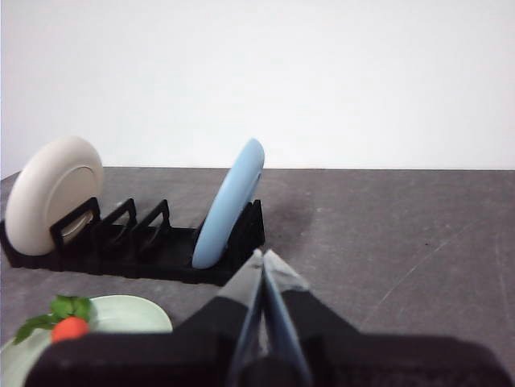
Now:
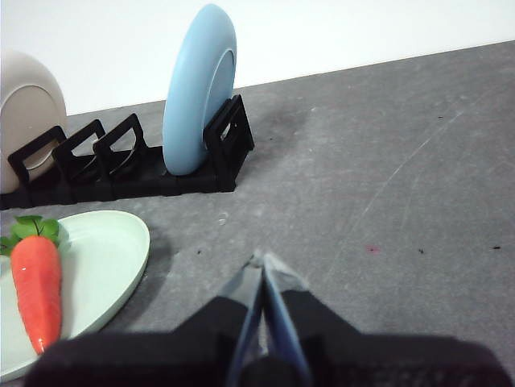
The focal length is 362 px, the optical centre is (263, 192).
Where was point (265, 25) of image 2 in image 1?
[285, 123]
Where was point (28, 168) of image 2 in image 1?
[63, 235]
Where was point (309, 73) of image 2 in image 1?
[317, 167]
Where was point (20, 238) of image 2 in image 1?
[60, 317]
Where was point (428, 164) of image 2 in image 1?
[412, 293]
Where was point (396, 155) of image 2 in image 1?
[386, 278]
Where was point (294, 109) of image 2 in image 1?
[302, 205]
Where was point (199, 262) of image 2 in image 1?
hidden
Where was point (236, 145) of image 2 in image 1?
[250, 242]
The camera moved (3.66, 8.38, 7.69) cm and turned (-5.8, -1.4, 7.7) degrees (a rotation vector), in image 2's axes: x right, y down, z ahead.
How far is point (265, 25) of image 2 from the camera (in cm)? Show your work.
Same point in image 1: (285, 123)
Lens distortion: small
Corrected for the turn = (285, 123) rotated by (5.8, 1.4, -7.7) degrees = (282, 81)
Shift in y = 81 - 25 = 56 px
Pixels from centre = 81 - 192 = -111 px
Depth = (focal length × move down - pixels from centre × move ahead) / shift = (362 × 8.38 - (-111) × 7.69) / 56 = (3033.56 - (-853.59)) / 56 = 3887.15 / 56 = 69.4 cm
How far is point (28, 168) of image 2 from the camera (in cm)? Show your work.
Same point in image 1: (63, 235)
Lens distortion: small
Corrected for the turn = (63, 235) rotated by (5.8, 1.4, -7.7) degrees = (81, 223)
Shift in y = 223 - 168 = 55 px
Pixels from centre = 223 - 192 = 31 px
Depth = (focal length × move down - pixels from centre × move ahead) / shift = (362 × 8.38 - 31 × 7.69) / 55 = (3033.56 - 238.39) / 55 = 2795.17 / 55 = 50.8 cm
